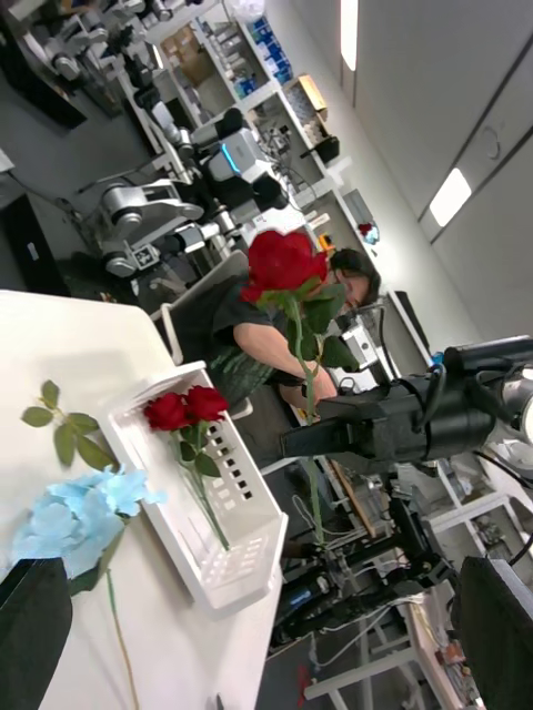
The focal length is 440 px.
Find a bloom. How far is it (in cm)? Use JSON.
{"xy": [171, 411], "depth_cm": 76.5}
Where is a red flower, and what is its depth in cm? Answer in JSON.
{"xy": [199, 403], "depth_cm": 78.5}
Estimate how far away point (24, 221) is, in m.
1.987
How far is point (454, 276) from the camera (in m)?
5.499
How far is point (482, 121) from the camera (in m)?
3.396
